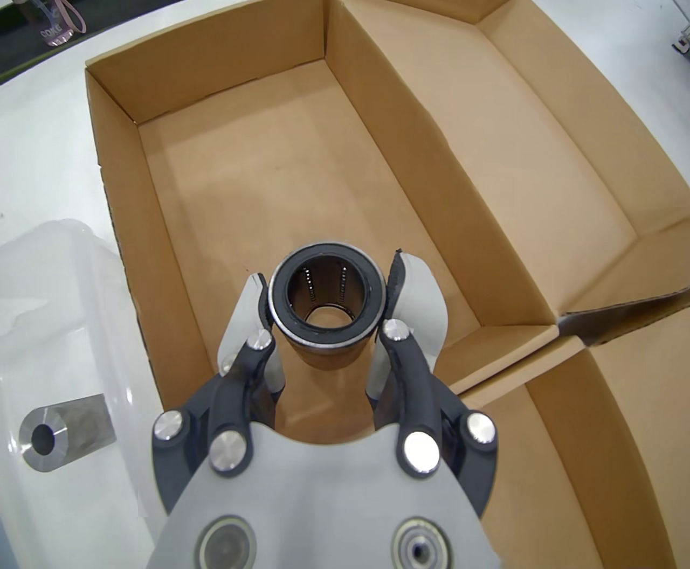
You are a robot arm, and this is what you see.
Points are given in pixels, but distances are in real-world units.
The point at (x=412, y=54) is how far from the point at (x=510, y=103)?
10.3 cm

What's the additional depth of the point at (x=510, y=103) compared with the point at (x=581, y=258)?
5.7 cm

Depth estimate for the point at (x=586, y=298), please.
14.3 cm

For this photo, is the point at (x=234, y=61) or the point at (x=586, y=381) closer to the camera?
The point at (x=586, y=381)

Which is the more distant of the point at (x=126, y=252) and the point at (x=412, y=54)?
The point at (x=412, y=54)

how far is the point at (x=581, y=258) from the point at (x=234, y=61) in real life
32.5 cm

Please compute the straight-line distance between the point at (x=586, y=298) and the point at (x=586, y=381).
4.9 cm

